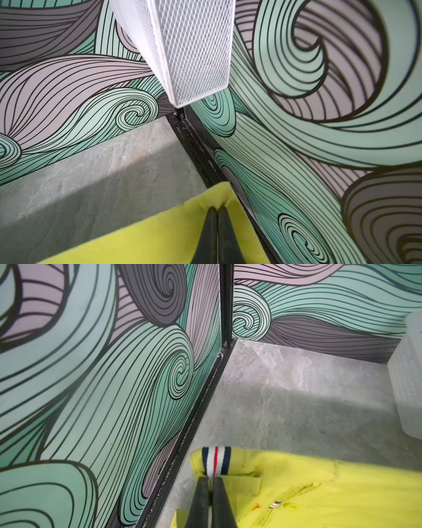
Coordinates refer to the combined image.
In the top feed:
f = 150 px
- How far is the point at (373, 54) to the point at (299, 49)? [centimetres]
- Roughly 5.2 centimetres.
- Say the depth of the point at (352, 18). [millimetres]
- Roughly 100 millimetres.
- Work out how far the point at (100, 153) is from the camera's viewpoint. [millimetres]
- Roughly 437 millimetres.
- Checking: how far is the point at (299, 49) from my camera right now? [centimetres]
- Roughly 13.7 centimetres.
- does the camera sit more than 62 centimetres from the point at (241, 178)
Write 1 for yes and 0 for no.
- 0
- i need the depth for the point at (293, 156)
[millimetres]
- Roughly 196 millimetres.
